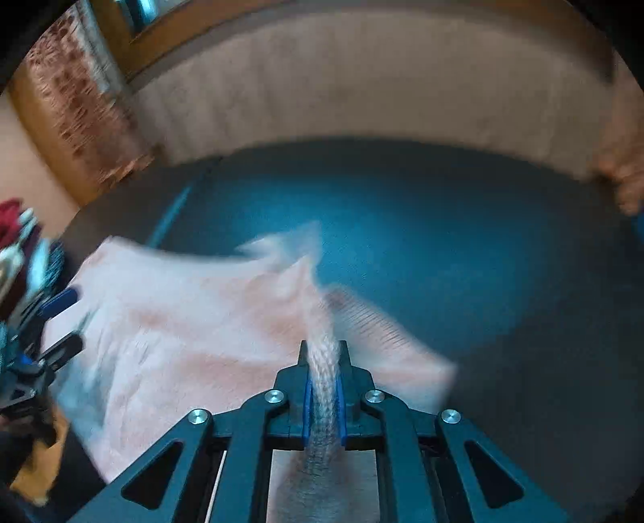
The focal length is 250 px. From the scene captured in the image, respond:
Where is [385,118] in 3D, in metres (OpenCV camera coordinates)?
(0.140, -0.354, 0.443)

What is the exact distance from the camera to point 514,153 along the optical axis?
1.209 feet

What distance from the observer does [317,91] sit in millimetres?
431

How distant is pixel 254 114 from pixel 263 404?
66.3 centimetres

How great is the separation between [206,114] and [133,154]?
10.07 inches

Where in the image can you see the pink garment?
(180, 330)

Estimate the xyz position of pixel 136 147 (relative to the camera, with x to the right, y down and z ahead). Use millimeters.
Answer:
(-539, -385, 487)

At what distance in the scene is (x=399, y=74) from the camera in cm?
34.5

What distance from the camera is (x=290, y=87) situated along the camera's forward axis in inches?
17.17

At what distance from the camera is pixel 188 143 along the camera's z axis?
1.996 feet

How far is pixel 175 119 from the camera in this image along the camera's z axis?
20.65 inches

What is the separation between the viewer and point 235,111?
20.09 inches

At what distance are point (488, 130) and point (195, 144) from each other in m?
0.793

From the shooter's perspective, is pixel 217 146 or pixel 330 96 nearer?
pixel 330 96

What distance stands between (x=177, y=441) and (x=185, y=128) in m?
0.804

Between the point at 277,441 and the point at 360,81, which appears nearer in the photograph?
the point at 277,441

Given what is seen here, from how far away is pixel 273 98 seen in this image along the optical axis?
469mm

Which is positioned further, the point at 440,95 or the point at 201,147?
the point at 201,147
